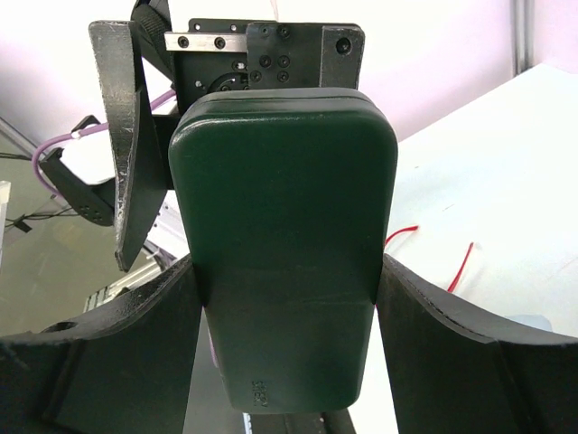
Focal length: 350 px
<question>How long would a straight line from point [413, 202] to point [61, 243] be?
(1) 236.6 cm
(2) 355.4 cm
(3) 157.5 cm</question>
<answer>(3) 157.5 cm</answer>
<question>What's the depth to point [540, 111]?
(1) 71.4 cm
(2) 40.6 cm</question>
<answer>(1) 71.4 cm</answer>
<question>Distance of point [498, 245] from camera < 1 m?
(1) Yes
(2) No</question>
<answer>(1) Yes</answer>
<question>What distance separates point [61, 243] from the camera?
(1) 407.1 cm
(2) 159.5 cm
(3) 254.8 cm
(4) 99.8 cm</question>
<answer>(2) 159.5 cm</answer>
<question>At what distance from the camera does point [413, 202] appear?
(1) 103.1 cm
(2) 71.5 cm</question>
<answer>(2) 71.5 cm</answer>
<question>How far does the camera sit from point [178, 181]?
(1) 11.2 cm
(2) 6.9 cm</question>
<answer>(1) 11.2 cm</answer>
